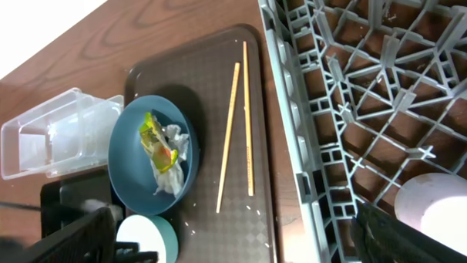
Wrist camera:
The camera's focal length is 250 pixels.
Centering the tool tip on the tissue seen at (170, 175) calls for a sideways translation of 9.8 centimetres left.
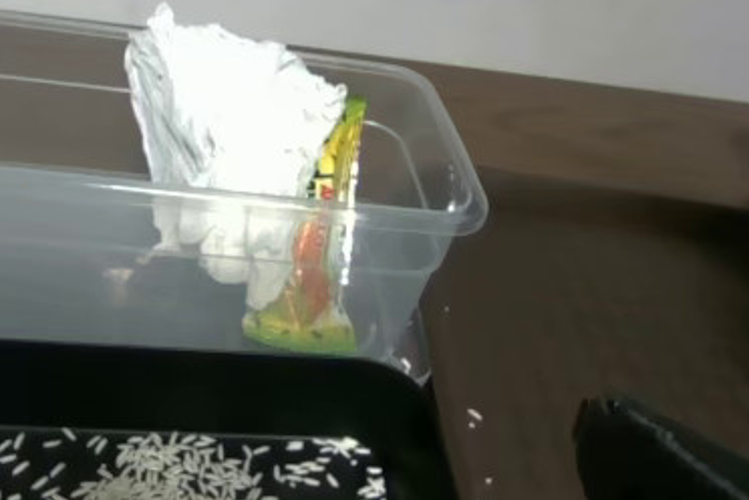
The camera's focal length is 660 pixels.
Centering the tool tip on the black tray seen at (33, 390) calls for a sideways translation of 9.5 centimetres left.
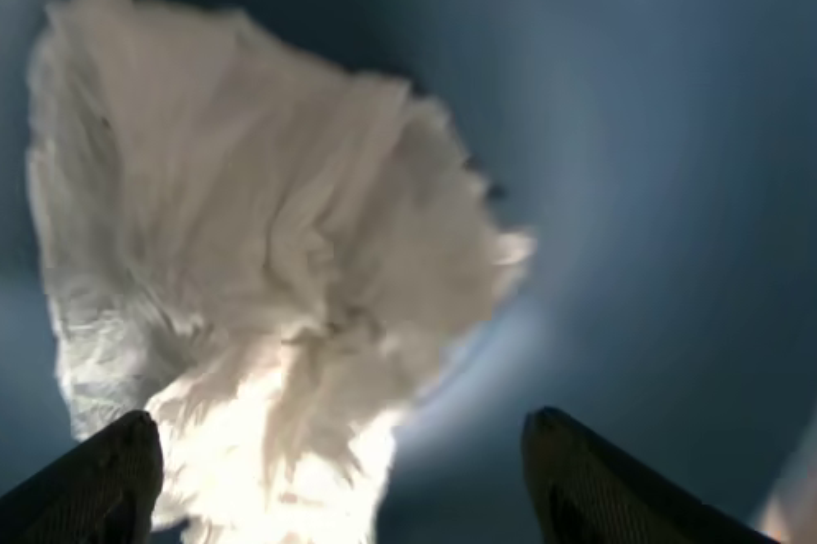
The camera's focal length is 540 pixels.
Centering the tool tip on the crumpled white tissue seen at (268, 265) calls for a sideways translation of 1.3 centimetres left.
